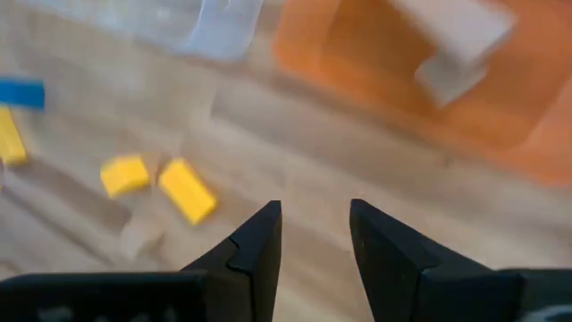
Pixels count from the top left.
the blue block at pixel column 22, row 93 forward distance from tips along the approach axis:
25 centimeters.
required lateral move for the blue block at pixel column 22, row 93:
Left.
